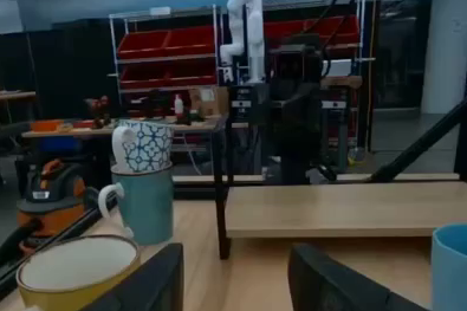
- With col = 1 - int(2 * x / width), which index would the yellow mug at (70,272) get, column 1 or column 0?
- column 1
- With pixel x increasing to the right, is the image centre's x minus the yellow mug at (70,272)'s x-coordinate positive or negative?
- positive
